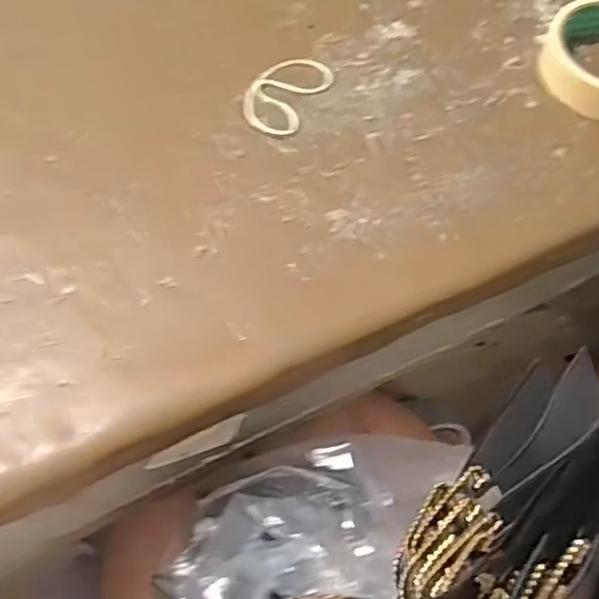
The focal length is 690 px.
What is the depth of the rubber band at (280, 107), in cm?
44.2
